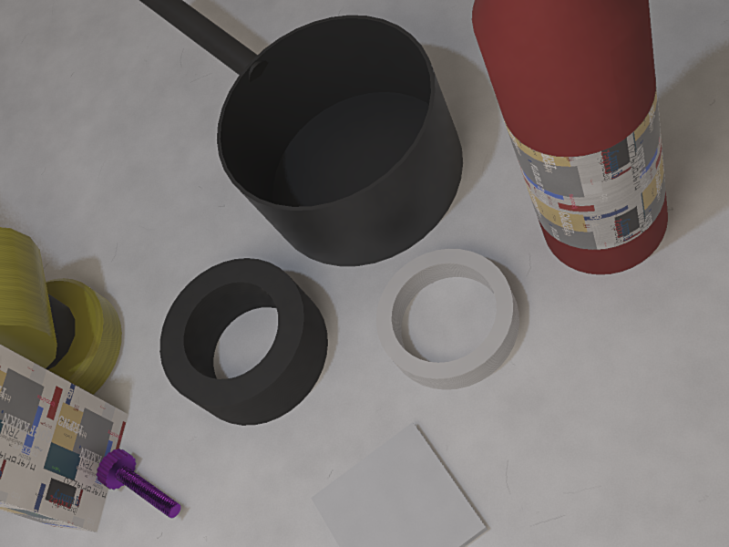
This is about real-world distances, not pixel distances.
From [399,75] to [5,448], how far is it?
40.6cm

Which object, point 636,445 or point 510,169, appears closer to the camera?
point 636,445

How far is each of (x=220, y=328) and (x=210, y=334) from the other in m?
0.010

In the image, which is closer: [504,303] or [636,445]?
[636,445]

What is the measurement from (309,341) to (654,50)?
1.141 feet

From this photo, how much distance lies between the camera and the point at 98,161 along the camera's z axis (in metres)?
0.853

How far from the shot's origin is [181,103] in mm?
851

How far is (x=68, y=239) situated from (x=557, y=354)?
0.452 m

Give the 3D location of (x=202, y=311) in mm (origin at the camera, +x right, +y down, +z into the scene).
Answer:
(-123, 29, 694)

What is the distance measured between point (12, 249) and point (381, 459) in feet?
1.029

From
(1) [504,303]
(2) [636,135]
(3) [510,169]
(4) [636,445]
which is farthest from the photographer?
(3) [510,169]

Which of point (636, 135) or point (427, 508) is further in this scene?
point (427, 508)

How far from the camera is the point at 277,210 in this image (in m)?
0.643

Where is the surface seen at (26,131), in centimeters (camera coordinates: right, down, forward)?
(-33.4, -14.0, 90.4)

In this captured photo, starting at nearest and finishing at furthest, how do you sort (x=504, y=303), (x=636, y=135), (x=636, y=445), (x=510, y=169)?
(x=636, y=135) → (x=636, y=445) → (x=504, y=303) → (x=510, y=169)

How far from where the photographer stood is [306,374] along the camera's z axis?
663 mm

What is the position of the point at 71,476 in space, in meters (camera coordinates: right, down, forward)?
(-0.210, 0.146, 0.658)

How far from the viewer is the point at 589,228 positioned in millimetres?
583

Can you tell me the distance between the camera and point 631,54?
0.454 m

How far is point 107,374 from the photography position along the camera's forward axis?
737 mm

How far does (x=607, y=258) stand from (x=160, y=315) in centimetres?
36.1

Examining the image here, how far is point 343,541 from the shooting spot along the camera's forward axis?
61.3 centimetres

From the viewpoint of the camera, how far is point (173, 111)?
2.788 ft
